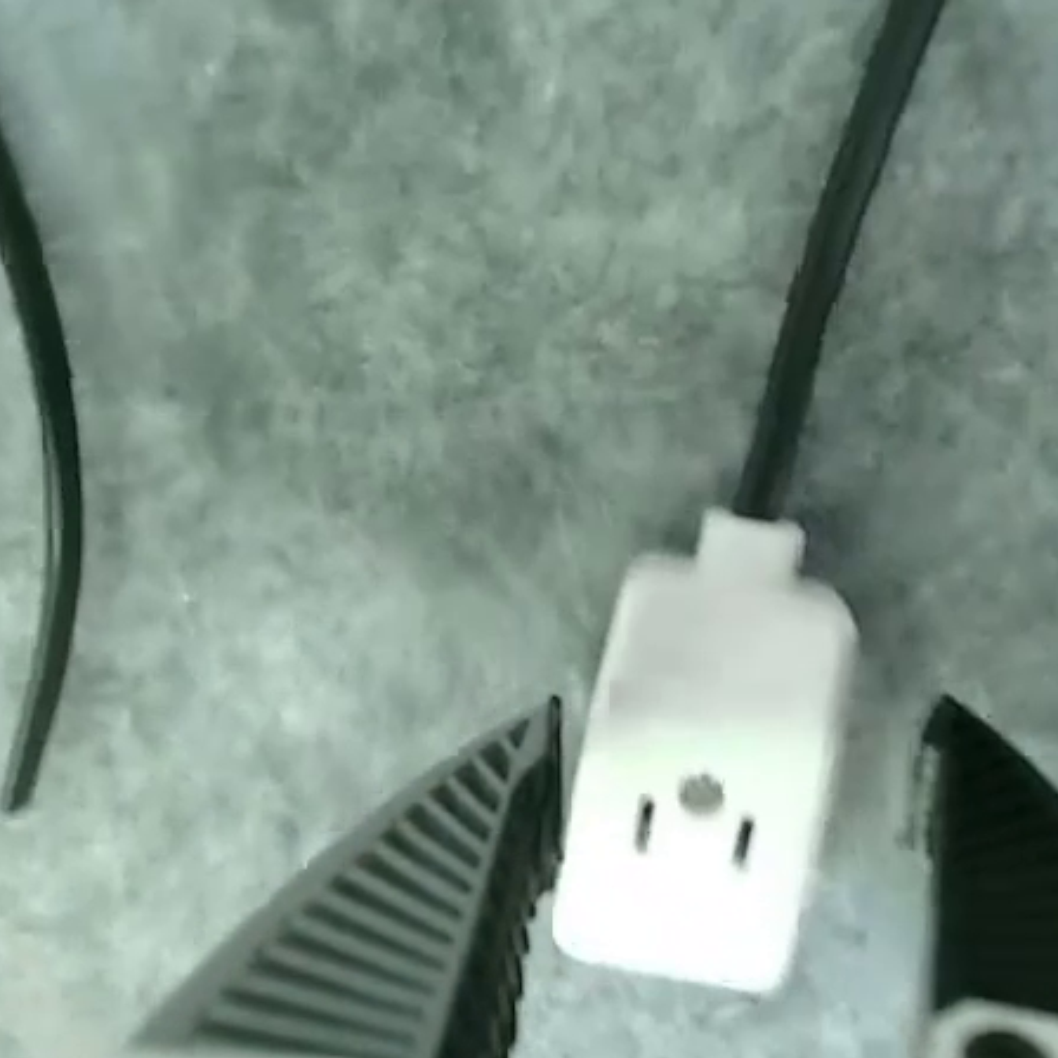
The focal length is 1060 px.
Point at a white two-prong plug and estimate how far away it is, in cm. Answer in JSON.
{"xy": [719, 707], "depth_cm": 12.6}
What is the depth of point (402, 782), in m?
0.15
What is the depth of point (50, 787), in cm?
16.3
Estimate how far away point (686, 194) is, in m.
0.12
